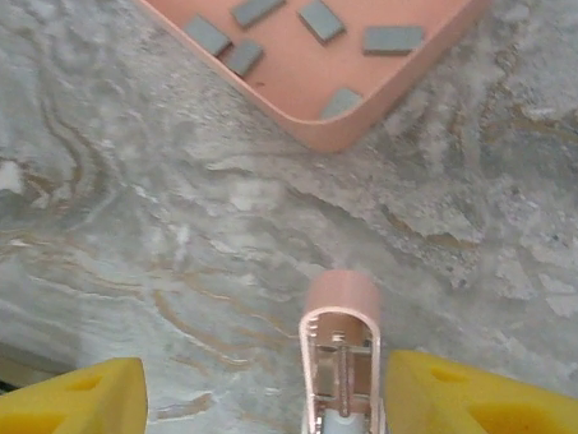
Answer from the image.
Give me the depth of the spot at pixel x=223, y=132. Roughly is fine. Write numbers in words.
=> Nine inches
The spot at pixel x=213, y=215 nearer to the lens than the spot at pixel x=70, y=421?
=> No
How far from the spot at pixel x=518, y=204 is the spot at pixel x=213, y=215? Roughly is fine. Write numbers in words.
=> Five inches
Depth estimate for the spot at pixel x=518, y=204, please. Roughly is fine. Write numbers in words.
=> Eight inches
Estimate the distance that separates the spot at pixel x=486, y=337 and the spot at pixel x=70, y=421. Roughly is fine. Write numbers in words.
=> Six inches
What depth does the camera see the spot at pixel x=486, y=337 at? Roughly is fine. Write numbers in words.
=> Seven inches
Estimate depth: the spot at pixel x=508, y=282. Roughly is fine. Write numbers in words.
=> Eight inches
